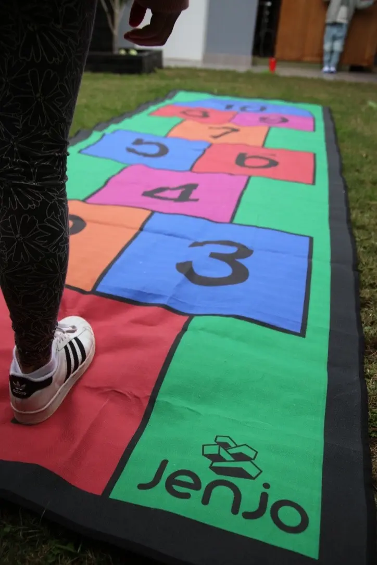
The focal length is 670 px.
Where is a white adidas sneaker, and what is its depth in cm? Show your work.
Position in the image: (61, 379)
Edge pixels: (19, 422), (89, 324)
Size in pixels = sqrt((89 - 19)**2 + (422 - 324)**2) = 120 px
Real size ~ 23.1 cm
Distance from the camera = focal length * real size / size in pixels = 670 * 23.1 / 120 = 129.0 cm
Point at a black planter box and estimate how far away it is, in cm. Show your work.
Position in the image: (124, 62)
Edge pixels: (86, 63), (161, 61)
Size in pixels = sqrt((161 - 86)**2 + (63 - 61)**2) = 75 px
Real size ~ 42.7 cm
Distance from the camera = focal length * real size / size in pixels = 670 * 42.7 / 75 = 381.5 cm
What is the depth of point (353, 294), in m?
1.556
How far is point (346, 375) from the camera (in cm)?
137.4
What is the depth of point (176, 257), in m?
1.665
